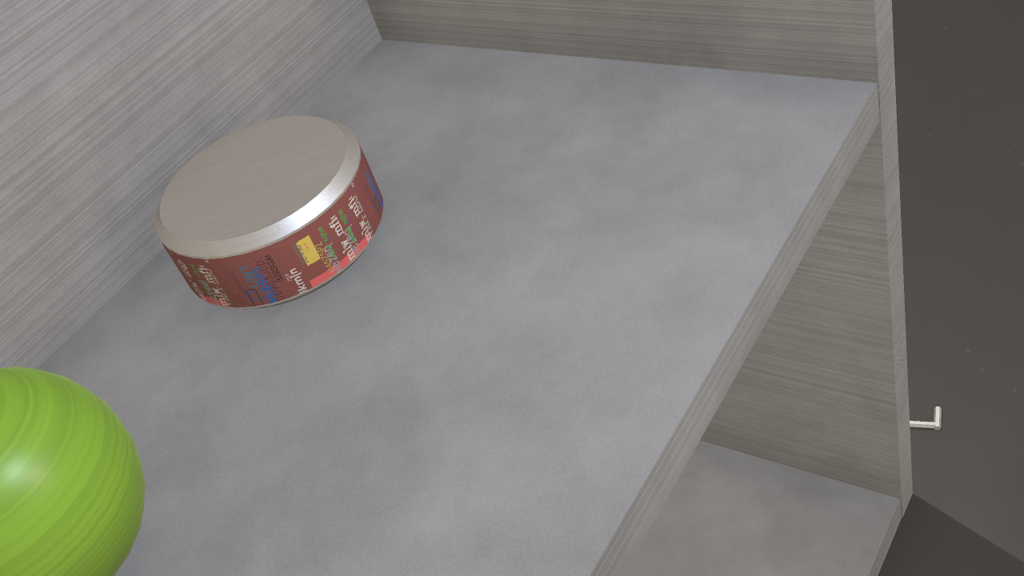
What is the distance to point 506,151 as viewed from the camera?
1.468ft

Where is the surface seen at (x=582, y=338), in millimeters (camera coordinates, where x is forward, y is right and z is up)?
(356, 23, -16)

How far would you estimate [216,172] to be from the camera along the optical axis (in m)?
0.428

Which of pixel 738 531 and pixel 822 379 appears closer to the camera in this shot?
pixel 822 379

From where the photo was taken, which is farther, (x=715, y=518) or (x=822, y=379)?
(x=715, y=518)

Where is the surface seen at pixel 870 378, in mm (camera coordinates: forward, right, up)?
(533, 176, -45)

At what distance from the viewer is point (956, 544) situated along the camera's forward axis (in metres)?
0.579

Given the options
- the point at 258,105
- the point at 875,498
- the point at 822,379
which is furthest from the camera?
the point at 875,498

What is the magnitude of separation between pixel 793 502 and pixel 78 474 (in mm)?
418

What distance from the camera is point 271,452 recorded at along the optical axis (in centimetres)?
35.6

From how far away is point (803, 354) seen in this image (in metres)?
0.547

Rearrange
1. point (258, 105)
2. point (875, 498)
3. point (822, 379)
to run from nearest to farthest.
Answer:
point (258, 105)
point (822, 379)
point (875, 498)

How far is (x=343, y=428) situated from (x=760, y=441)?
0.332m

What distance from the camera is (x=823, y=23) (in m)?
0.408

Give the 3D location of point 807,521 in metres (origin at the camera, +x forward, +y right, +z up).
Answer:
(0.593, 0.162, -0.128)

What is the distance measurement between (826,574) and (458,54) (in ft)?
1.073

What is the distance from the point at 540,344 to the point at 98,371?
0.577ft

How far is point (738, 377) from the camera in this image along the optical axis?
0.589 m

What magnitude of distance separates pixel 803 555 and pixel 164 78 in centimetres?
39.9

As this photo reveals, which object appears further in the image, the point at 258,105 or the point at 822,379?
the point at 822,379

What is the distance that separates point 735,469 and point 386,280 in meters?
0.305

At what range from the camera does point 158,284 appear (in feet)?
1.460

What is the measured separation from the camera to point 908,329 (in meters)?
0.695
